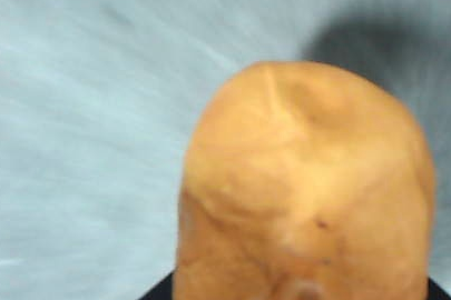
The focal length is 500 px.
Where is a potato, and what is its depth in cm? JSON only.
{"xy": [305, 239], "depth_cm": 7.9}
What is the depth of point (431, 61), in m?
0.142
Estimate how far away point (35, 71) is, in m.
0.168
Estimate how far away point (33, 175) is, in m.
0.178
